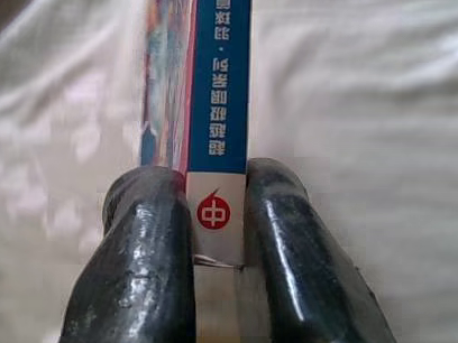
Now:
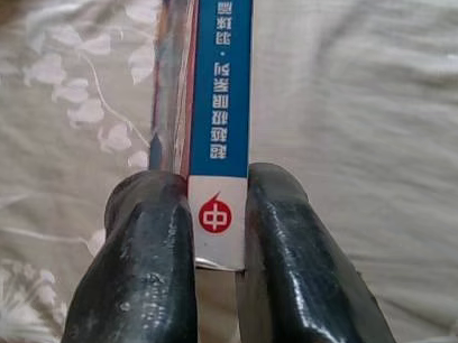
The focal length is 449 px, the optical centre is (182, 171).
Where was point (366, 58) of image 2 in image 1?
[327, 87]
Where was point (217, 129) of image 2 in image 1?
moved
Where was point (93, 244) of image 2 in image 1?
out of view
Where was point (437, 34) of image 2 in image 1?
[394, 51]
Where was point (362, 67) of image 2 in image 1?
[325, 96]
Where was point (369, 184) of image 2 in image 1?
[370, 212]
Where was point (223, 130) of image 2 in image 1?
moved
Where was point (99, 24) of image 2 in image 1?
[37, 111]
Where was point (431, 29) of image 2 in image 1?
[386, 48]
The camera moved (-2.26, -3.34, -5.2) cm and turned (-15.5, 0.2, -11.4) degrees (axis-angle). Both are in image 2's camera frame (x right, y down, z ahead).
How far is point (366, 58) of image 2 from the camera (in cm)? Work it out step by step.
Match in image 1: (327, 87)
Lens distortion: small
With the camera's turn undone = (327, 87) rotated by (15.5, -0.2, 11.4) degrees = (365, -13)
Parallax in y = -13 - 58 = -71 px
Pixels from centre = -13 - 171 = -184 px
Depth = (focal length · move down - pixels from centre · move ahead) / parallax = (449 · (-3.34) - (-184) · (-5.2)) / (-71) = (-1499.66 - 956.8) / (-71) = -2456.46 / (-71) = 34.6 cm
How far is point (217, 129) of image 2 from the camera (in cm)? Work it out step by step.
Match in image 1: it moved, so can't triangulate
Depth by eye ≈ 9.1 cm
